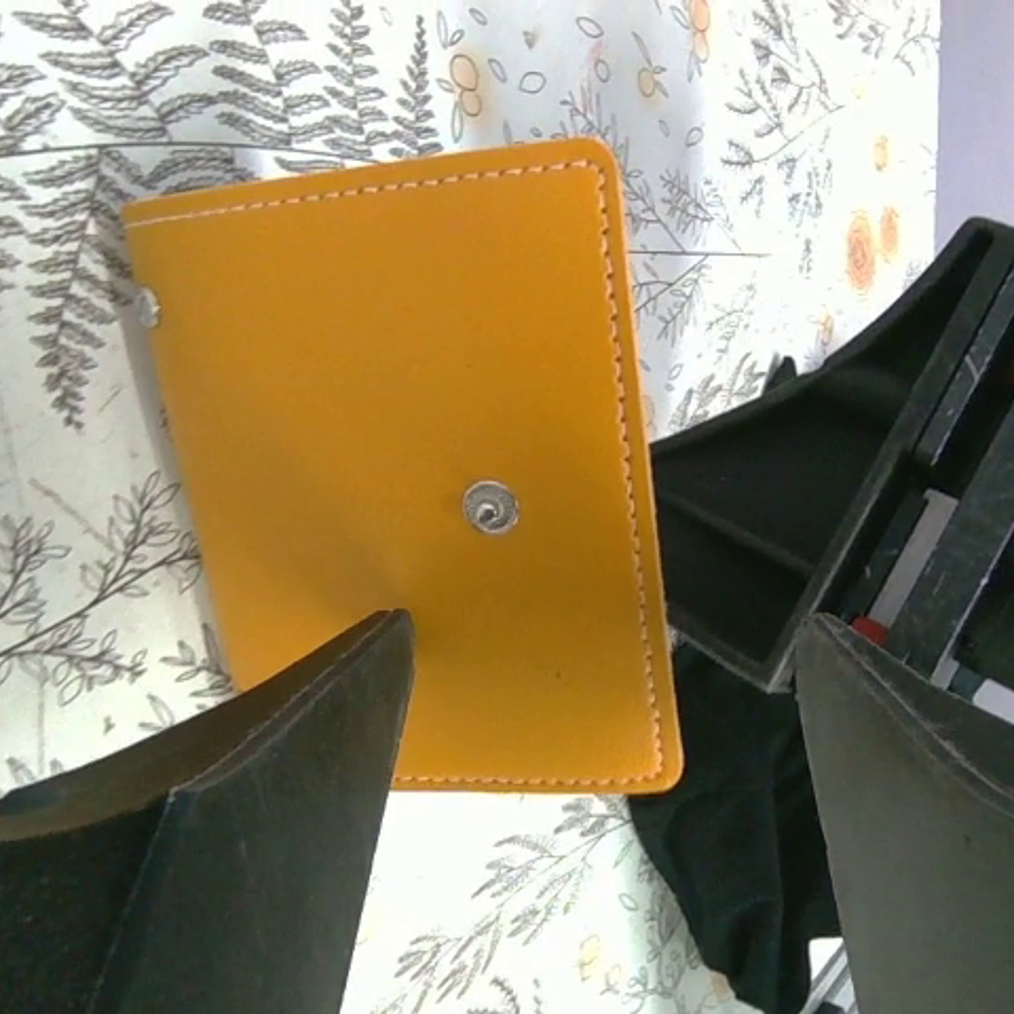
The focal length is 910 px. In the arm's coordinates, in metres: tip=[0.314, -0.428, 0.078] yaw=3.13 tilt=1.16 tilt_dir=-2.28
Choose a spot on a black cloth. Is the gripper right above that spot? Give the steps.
Black cloth: pixel (729, 829)
Going straight down, the gripper lands at: (564, 624)
Error right in the picture: about 0.131 m
Error up in the picture: about -0.093 m
Picture right, in the arm's axes = (cos(yaw), sin(yaw)) = (cos(3.13), sin(3.13)) = (-1.000, 0.012)
Picture up, in the arm's axes = (-sin(yaw), cos(yaw)) = (-0.012, -1.000)
Move = error right * picture right + error up * picture up = 0.131 * (-1.000, 0.012) + (-0.093) * (-0.012, -1.000) = (-0.130, 0.095) m
Target = tip + move = (0.314, -0.428) + (-0.130, 0.095) = (0.184, -0.333) m
Length of the move = sqrt((-0.130)^2 + 0.095^2) = 0.161 m
Lined up (within 0.02 m)? 0.161 >= 0.02, so no
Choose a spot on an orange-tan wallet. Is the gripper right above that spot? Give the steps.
Orange-tan wallet: pixel (393, 332)
Going straight down, the gripper lands at: (564, 624)
Error right in the picture: about -0.024 m
Error up in the picture: about 0.048 m
Picture right, in the arm's axes = (cos(yaw), sin(yaw)) = (cos(3.13), sin(3.13)) = (-1.000, 0.012)
Picture up, in the arm's axes = (-sin(yaw), cos(yaw)) = (-0.012, -1.000)
Move = error right * picture right + error up * picture up = -0.024 * (-1.000, 0.012) + 0.048 * (-0.012, -1.000) = (0.023, -0.048) m
Target = tip + move = (0.314, -0.428) + (0.023, -0.048) = (0.337, -0.476) m
Length of the move = sqrt(0.023^2 + (-0.048)^2) = 0.053 m
Lined up (within 0.02 m)? 0.053 >= 0.02, so no
